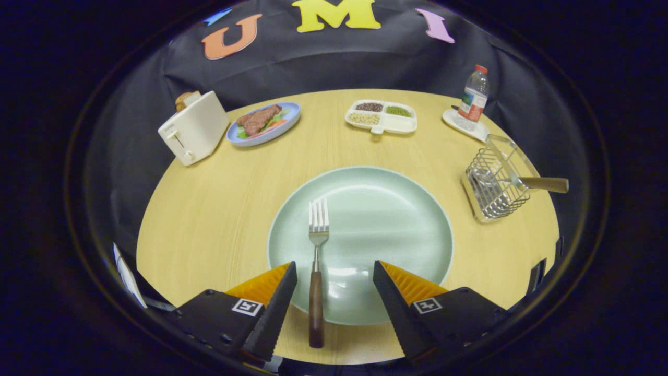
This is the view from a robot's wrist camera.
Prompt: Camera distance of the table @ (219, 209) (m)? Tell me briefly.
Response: The table @ (219, 209) appears at a camera distance of 0.222 m.

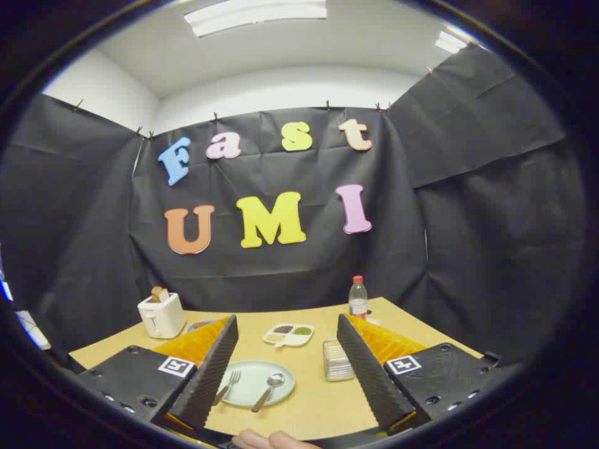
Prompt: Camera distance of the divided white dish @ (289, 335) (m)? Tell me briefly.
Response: The divided white dish @ (289, 335) appears at a camera distance of 0.570 m.

